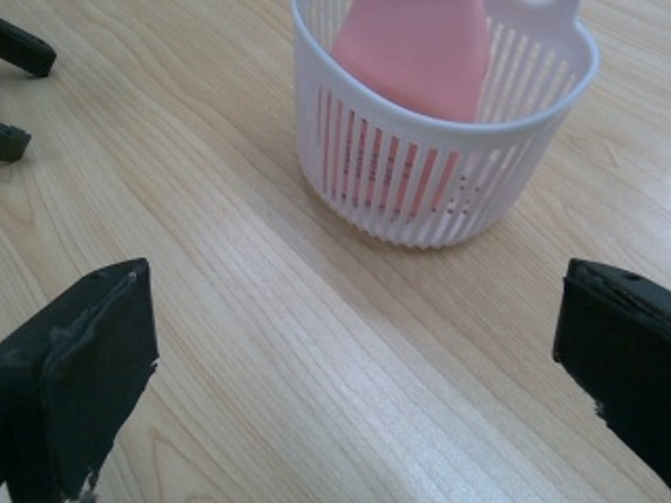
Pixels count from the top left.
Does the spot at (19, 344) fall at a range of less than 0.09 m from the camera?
yes

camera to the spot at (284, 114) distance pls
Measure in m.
Depth: 0.293 m.

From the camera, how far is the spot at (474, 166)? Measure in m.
About 0.172 m from the camera.

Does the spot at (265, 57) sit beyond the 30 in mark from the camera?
no

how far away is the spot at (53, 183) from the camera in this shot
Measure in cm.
25.8 cm from the camera.

